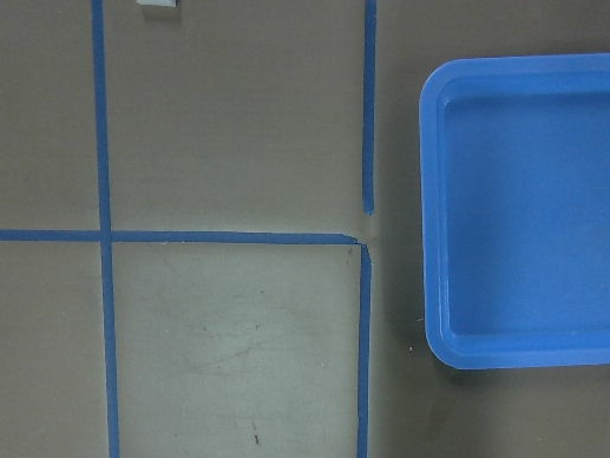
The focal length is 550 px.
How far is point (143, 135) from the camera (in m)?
0.50
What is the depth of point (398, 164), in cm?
49.8
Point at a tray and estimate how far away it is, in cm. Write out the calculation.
Location: (584, 213)
Edge pixels: (577, 54), (586, 364)
Apparent span = sqrt((586 - 577)**2 + (364 - 54)**2) = 310 px
Real span ~ 26.5 cm
Distance from the camera = focal length * real span / apparent span = 550 * 26.5 / 310 = 47.0 cm
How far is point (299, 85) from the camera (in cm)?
49.0
